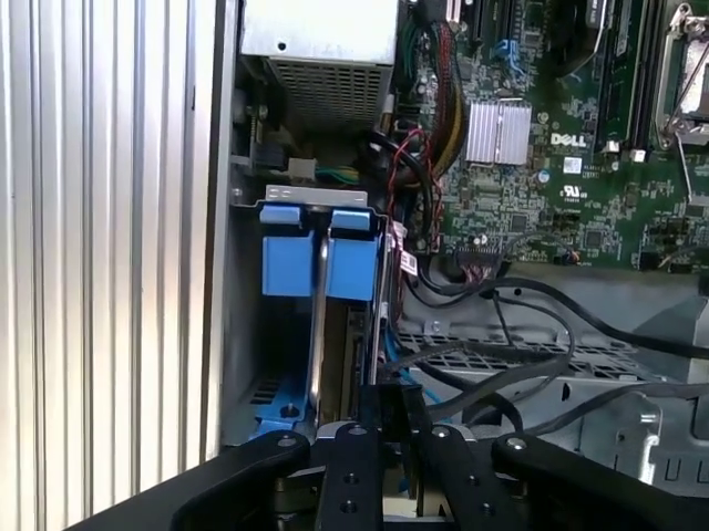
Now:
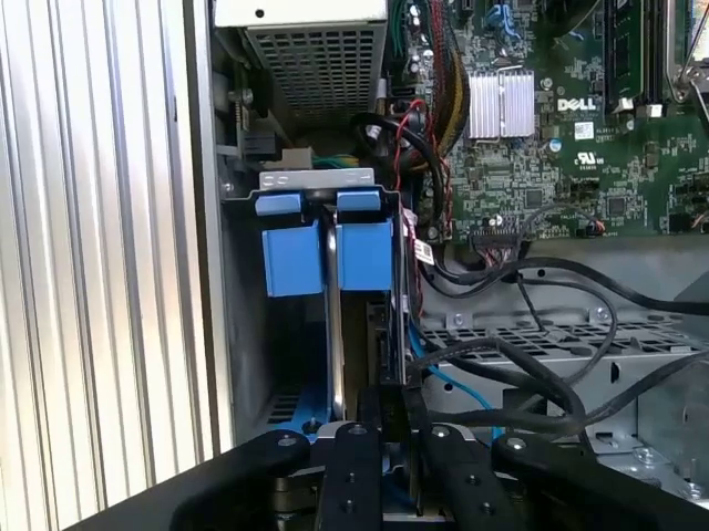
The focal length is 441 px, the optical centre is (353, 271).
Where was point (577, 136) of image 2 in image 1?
[566, 170]
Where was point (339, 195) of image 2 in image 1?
[334, 213]
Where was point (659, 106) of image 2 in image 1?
[643, 152]
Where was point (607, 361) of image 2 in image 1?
[560, 381]
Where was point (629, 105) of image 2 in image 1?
[615, 148]
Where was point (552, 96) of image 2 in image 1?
[547, 130]
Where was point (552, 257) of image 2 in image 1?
[528, 279]
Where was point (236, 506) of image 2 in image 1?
on the gripper
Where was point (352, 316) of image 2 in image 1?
[335, 318]
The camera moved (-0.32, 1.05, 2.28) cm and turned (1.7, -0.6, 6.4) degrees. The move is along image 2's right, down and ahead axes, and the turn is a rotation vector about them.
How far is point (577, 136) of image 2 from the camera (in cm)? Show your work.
In image 1: (566, 170)
Lens distortion: small
Corrected for the turn = (566, 170) rotated by (-1.7, 0.6, -6.4) degrees = (558, 160)
Disparity in y = 160 − 136 = 24 px
Pixels from centre = 160 − 271 = -111 px
Depth = (focal length × move down − pixels from centre × move ahead) / disparity = (441 × 1.05 − (-111) × 2.28) / 24 = (463.05 − (-253.08)) / 24 = 716.13 / 24 = 29.8 cm
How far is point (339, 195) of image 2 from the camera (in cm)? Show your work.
In image 1: (334, 213)
Lens distortion: small
Corrected for the turn = (334, 213) rotated by (-1.7, 0.6, -6.4) degrees = (333, 228)
Disparity in y = 228 − 195 = 33 px
Pixels from centre = 228 − 271 = -43 px
Depth = (focal length × move down − pixels from centre × move ahead) / disparity = (441 × 1.05 − (-43) × 2.28) / 33 = (463.05 − (-98.04)) / 33 = 561.09 / 33 = 17.0 cm
